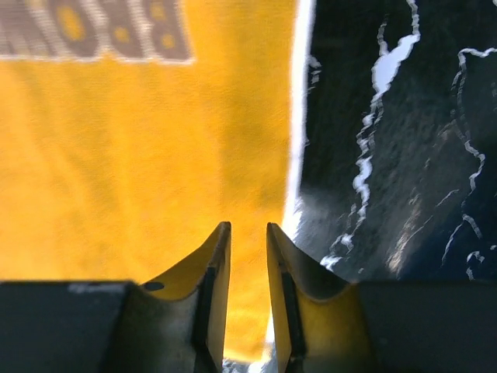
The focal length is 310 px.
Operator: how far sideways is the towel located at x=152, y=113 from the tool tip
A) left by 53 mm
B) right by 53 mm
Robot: A) left by 53 mm
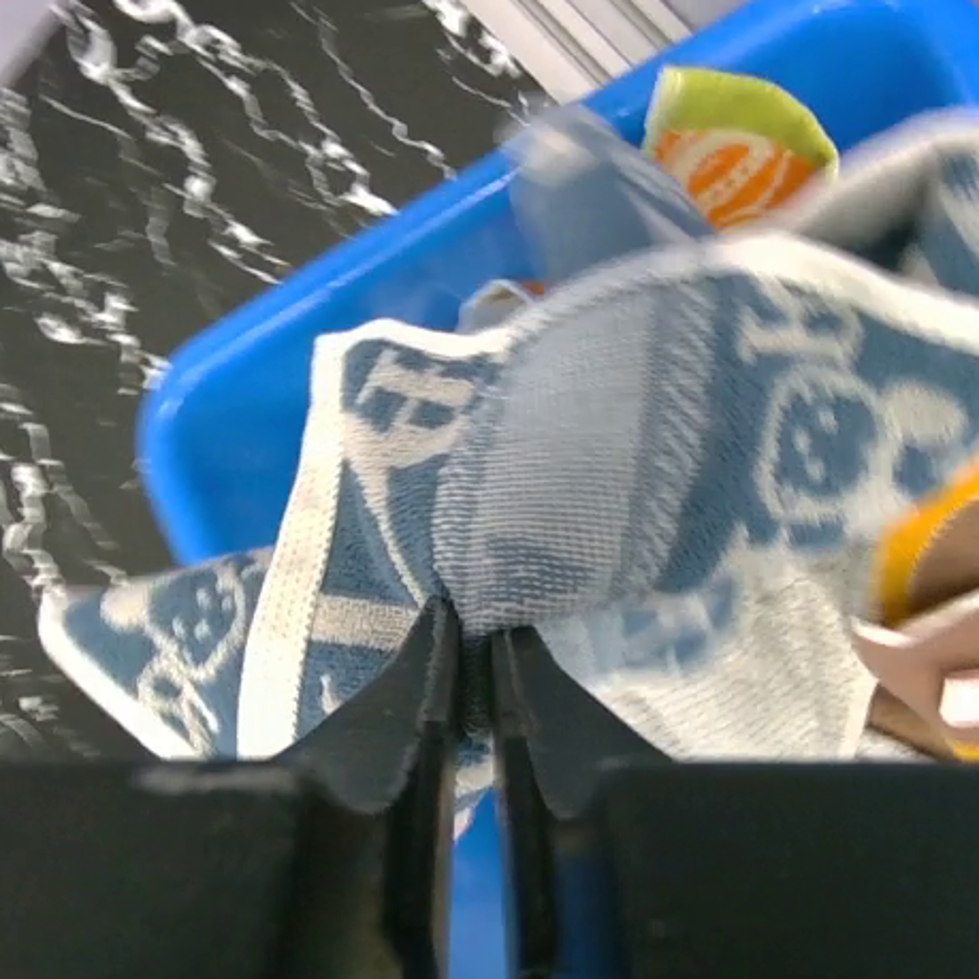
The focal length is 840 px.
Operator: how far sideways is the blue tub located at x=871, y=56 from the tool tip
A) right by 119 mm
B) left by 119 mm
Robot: A) right by 119 mm
